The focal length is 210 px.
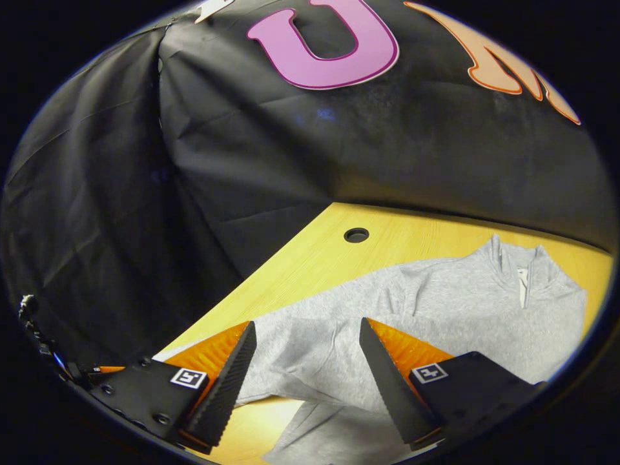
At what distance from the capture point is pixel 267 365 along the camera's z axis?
0.704 feet

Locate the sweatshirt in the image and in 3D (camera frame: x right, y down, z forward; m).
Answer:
[461,310], at (0.219, 0.125, 0.221)

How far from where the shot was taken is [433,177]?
365 mm

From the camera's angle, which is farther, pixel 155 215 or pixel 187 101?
pixel 155 215

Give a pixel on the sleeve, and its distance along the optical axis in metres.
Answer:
(314,374), 0.196 metres

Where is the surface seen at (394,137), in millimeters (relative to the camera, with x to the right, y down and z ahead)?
(170, -217, 351)

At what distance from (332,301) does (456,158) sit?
38.2 centimetres

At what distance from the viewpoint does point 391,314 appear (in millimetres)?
258

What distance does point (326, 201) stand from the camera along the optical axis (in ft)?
1.840

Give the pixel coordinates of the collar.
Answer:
[519,270]

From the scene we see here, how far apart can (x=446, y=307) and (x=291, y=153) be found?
19.48 inches

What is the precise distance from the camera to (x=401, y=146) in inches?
14.13

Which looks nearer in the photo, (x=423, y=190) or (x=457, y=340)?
(x=457, y=340)

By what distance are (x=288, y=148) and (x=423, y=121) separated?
32.6 centimetres

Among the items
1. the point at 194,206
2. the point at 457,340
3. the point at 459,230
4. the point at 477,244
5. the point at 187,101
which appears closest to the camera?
the point at 457,340

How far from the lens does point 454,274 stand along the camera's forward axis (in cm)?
27.6

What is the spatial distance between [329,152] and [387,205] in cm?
20.5

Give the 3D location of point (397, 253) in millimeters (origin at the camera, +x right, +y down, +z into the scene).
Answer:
(166, 44, 366)

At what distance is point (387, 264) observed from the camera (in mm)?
350

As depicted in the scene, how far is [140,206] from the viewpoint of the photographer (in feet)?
1.614
